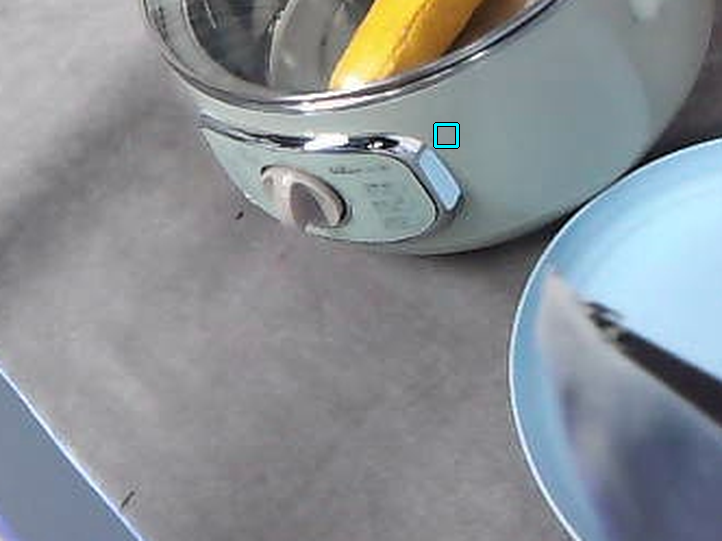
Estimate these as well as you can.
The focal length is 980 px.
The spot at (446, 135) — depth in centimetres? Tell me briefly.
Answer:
Approximately 38.2 centimetres.
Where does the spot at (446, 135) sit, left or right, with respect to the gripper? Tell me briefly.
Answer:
Right, as far as I can tell.
